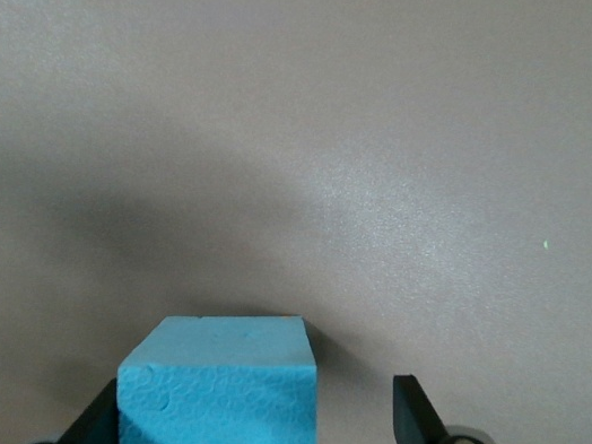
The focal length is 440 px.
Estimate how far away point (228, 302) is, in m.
0.184
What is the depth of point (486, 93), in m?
0.185
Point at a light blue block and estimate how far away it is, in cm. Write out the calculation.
Location: (217, 391)
Edges: (119, 404), (315, 404)
Size in the image = 315 - 119 = 196 px
True size: about 5.6 cm
Distance from the camera = focal length * true size / size in the image = 440 * 5.6 / 196 = 12.6 cm
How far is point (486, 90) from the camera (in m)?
0.185
